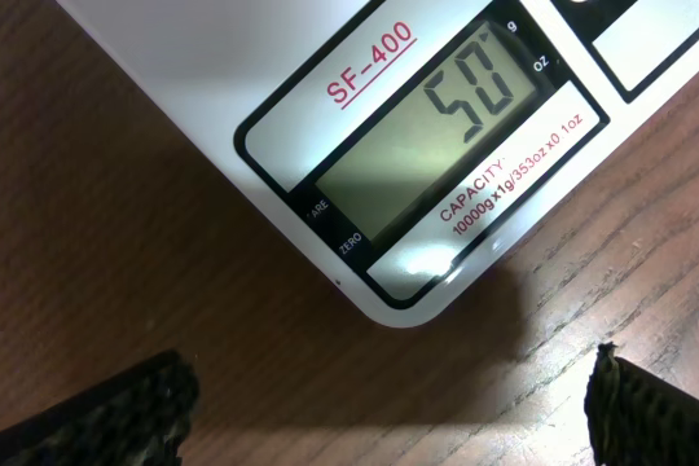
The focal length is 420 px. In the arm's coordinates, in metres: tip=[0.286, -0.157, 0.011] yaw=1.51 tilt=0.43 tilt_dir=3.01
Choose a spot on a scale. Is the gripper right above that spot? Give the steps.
Scale: pixel (405, 121)
Going straight down, the gripper lands at: (389, 352)
Error right in the image ~ 0.002 m
Error up in the image ~ 0.058 m
Image right, in the arm's axes = (cos(yaw), sin(yaw)) = (cos(1.51), sin(1.51)) = (0.061, 0.998)
Image up, in the arm's axes = (-sin(yaw), cos(yaw)) = (-0.998, 0.061)
Move = error right * image right + error up * image up = 0.002 * (0.061, 0.998) + 0.058 * (-0.998, 0.061) = (-0.058, 0.006) m
New position = tip + move = (0.286, -0.157) + (-0.058, 0.006) = (0.228, -0.151) m
Distance to move = sqrt((-0.058)**2 + 0.006**2) = 0.058 m
Lined up (within 0.02 m)? 0.058 >= 0.02, so no
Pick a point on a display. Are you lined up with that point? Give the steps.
Display: pixel (457, 108)
Going straight down, the gripper lands at: (389, 352)
Error right in the image ~ 0.014 m
Error up in the image ~ 0.062 m
Image right, in the arm's axes = (cos(yaw), sin(yaw)) = (cos(1.51), sin(1.51)) = (0.061, 0.998)
Image up, in the arm's axes = (-sin(yaw), cos(yaw)) = (-0.998, 0.061)
Move = error right * image right + error up * image up = 0.014 * (0.061, 0.998) + 0.062 * (-0.998, 0.061) = (-0.061, 0.018) m
New position = tip + move = (0.286, -0.157) + (-0.061, 0.018) = (0.225, -0.139) m
Distance to move = sqrt((-0.061)**2 + 0.018**2) = 0.064 m
Lined up (within 0.02 m)? 0.064 >= 0.02, so no
